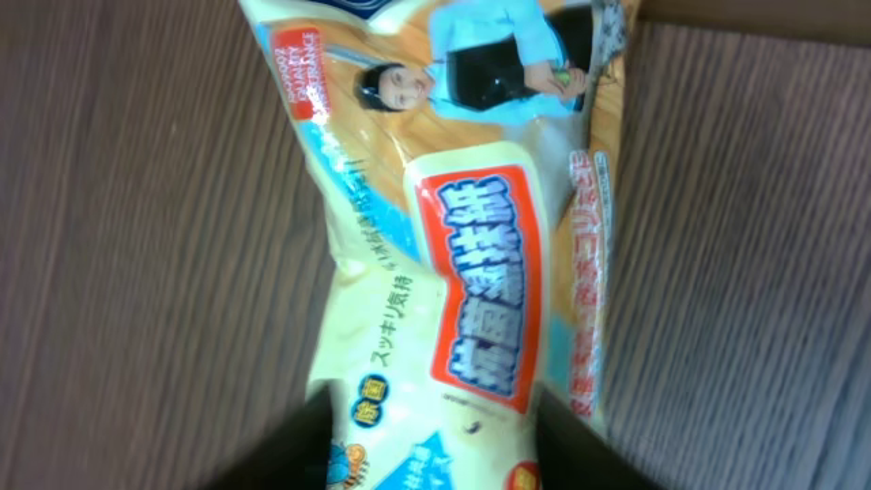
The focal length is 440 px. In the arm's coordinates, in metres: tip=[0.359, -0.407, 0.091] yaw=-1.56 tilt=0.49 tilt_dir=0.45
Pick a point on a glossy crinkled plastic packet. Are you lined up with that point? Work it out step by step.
Glossy crinkled plastic packet: pixel (452, 97)
Going straight down, the gripper lands at: (482, 327)
Gap right in the image ≈ -0.001 m
Gap up in the image ≈ 0.078 m
Image right, in the arm's axes = (cos(yaw), sin(yaw)) = (cos(-1.56), sin(-1.56)) = (0.011, -1.000)
Image up, in the arm's axes = (-sin(yaw), cos(yaw)) = (1.000, 0.011)
Move = gap right × image right + gap up × image up = -0.001 × (0.011, -1.000) + 0.078 × (1.000, 0.011) = (0.078, 0.002) m
Goal = tip + move = (0.359, -0.407) + (0.078, 0.002) = (0.437, -0.405) m
Distance to move = √(0.078² + 0.002²) = 0.078 m
Lined up (within 0.02 m)? 0.078 ≥ 0.02, so no
